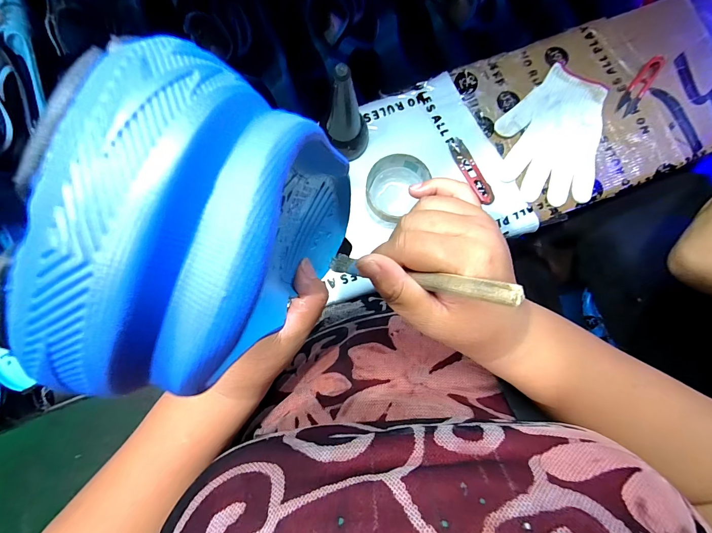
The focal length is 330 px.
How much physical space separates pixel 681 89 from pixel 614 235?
0.777 ft

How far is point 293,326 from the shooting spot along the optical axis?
0.218 metres

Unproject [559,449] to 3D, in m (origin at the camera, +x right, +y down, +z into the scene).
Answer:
(0.110, 0.099, 0.177)

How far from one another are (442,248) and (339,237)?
0.108m

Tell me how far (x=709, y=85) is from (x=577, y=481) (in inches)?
25.46

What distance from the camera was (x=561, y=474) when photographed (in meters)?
0.162

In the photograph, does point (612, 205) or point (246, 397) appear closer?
point (246, 397)

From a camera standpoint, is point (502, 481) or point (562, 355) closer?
point (502, 481)

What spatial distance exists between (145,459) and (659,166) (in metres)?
0.685

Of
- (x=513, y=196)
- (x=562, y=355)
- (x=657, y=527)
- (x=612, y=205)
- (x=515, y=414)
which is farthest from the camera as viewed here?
(x=612, y=205)

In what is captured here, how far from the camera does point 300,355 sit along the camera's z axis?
1.053ft

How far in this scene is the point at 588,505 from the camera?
0.479 ft

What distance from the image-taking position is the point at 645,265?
1.869 feet

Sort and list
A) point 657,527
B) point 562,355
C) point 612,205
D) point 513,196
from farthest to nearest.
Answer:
point 612,205
point 513,196
point 562,355
point 657,527

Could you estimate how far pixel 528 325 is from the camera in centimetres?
21.1

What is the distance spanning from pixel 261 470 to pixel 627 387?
230mm

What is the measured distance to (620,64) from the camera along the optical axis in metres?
0.483

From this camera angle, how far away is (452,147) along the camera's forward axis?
46.5 centimetres

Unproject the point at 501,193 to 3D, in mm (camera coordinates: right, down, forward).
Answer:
(202, -102, 455)

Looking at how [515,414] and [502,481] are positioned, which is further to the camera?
[515,414]

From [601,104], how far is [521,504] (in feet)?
1.775

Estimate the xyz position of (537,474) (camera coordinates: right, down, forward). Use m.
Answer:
(0.089, 0.102, 0.161)

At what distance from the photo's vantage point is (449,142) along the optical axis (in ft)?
1.530
